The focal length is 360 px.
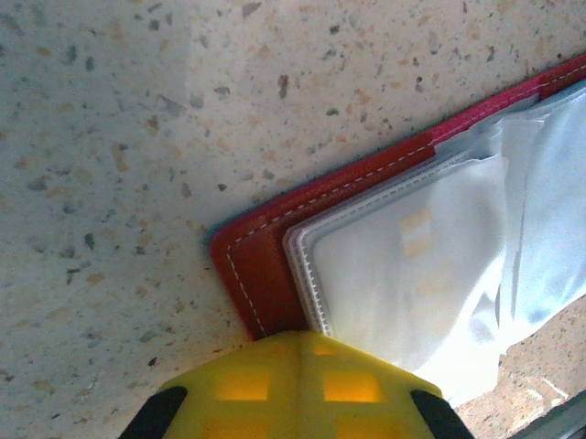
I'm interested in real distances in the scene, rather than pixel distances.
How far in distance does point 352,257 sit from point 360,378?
2.5 cm

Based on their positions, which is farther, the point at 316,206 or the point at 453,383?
the point at 453,383

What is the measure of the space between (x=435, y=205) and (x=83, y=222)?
0.075 meters

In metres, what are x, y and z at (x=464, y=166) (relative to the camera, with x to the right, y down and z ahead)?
(0.042, -0.013, 0.087)

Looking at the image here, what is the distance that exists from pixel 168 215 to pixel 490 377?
131mm

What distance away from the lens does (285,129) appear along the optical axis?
2.87 inches

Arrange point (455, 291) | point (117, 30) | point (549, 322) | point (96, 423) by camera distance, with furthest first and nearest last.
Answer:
point (549, 322)
point (455, 291)
point (96, 423)
point (117, 30)

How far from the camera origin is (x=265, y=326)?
85 millimetres

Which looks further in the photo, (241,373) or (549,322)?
(549,322)

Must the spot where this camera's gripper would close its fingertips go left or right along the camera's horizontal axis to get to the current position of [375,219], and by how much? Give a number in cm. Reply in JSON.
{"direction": "right", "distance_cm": 1.7}

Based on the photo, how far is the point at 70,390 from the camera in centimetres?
7.2

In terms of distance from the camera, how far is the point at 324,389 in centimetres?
7.1

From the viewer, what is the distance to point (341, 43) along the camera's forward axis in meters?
0.072

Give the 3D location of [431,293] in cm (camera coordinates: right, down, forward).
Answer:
(3.7, 2.0, 9.6)

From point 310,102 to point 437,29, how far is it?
3.6 centimetres

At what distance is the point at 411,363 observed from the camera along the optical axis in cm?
10.3

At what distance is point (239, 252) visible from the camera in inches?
2.95

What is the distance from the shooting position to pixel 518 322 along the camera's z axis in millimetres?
131

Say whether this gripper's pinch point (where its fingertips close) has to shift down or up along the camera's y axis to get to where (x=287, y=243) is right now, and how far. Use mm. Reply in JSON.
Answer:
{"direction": "up", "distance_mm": 29}

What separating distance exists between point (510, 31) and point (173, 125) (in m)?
0.088

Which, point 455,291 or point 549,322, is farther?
point 549,322

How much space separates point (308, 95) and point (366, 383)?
58 mm

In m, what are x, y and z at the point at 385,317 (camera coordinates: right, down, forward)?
(0.024, 0.026, 0.092)

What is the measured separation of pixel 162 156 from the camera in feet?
0.210

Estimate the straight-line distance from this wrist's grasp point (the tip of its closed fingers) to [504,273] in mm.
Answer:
73

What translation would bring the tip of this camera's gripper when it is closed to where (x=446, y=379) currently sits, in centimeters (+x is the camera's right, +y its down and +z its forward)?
(4.9, 1.8, 2.3)

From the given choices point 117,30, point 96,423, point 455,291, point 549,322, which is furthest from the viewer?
point 549,322
